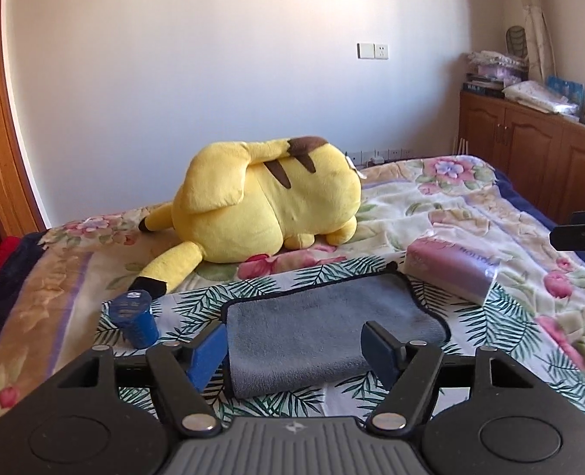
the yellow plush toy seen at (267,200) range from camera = 0.587 m.
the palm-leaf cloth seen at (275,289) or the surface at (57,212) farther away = The surface at (57,212).
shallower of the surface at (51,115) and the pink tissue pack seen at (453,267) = The pink tissue pack seen at (453,267).
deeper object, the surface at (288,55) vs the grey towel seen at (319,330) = The surface at (288,55).
